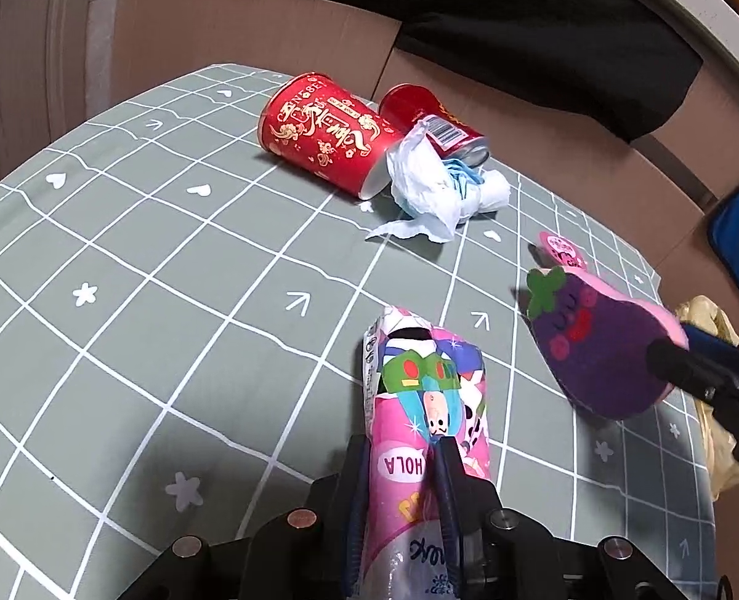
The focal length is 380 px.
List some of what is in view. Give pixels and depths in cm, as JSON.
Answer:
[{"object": "grey-green checked tablecloth", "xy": [153, 301], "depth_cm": 15.3}, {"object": "pink cartoon tissue pack", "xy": [427, 418], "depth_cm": 11.8}, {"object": "red paper cup", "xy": [319, 135], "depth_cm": 21.7}, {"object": "red can", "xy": [436, 122], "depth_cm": 28.8}, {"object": "blue mask", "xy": [464, 177], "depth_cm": 25.3}, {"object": "sponge", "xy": [597, 350], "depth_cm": 17.7}]

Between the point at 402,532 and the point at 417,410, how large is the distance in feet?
0.130

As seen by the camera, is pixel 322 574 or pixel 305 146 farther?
pixel 305 146

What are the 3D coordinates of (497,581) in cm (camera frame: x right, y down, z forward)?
(2.5, 5.6, 5.8)

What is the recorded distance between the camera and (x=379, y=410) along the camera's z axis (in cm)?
12.0

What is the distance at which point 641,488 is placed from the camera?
0.166 metres

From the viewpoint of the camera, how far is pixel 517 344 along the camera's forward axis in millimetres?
210

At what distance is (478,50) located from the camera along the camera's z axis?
0.331m

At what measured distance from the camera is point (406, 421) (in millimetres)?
114

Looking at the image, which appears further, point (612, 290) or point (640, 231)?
point (640, 231)

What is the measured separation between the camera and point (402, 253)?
0.748ft

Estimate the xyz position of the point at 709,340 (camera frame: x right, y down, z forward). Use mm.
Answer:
(183, 15, 143)

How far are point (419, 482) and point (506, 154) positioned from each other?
0.415 m

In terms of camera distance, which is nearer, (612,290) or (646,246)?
(612,290)

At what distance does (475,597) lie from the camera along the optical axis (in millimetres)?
57

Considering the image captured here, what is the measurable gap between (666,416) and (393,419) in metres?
0.251

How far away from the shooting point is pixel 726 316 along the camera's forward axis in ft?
1.110
